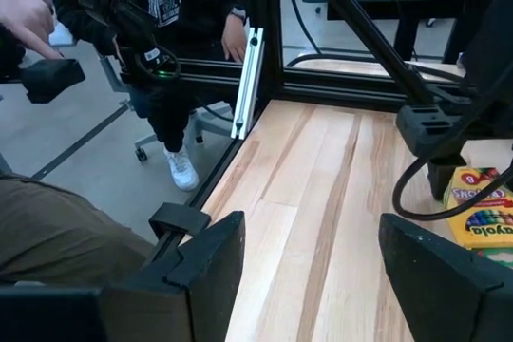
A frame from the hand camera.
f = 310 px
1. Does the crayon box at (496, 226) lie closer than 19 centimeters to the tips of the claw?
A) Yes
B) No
B
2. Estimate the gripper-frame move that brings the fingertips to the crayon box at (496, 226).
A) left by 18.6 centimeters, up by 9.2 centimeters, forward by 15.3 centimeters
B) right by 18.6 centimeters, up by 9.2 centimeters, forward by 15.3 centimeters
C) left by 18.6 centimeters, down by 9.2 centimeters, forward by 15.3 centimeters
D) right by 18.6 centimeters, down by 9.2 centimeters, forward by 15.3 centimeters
D
